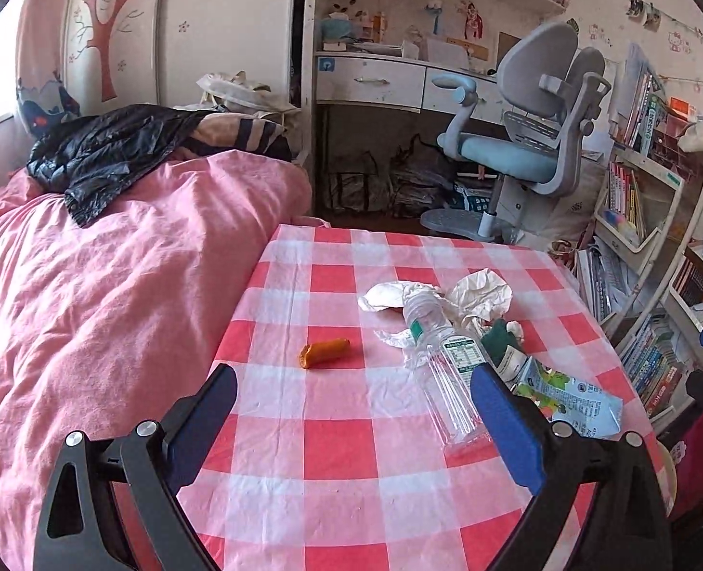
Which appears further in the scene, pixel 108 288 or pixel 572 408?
pixel 108 288

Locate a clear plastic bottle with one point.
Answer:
[443,361]

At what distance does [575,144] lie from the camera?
1.813 feet

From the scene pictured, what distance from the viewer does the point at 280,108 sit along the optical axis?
2.748 ft

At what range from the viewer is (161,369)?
0.222m

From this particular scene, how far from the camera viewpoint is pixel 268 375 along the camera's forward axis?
0.263 meters

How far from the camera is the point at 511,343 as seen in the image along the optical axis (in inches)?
10.42

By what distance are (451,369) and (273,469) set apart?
161 millimetres

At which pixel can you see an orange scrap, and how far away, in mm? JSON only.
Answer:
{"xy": [323, 352], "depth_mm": 276}

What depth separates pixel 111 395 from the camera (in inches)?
6.89

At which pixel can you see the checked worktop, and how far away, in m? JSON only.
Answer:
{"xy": [335, 453], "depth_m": 0.210}

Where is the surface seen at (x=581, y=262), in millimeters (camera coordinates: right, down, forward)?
(805, -81, 809)

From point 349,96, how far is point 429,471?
3.826 feet

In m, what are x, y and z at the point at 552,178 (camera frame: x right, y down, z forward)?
(0.544, -0.290, 0.634)

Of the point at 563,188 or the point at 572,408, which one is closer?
the point at 572,408

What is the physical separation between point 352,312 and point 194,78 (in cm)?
116.5

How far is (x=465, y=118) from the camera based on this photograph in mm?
679

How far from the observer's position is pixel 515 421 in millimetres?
74

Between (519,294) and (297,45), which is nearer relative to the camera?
(519,294)

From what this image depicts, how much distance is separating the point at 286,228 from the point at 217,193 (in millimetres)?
153
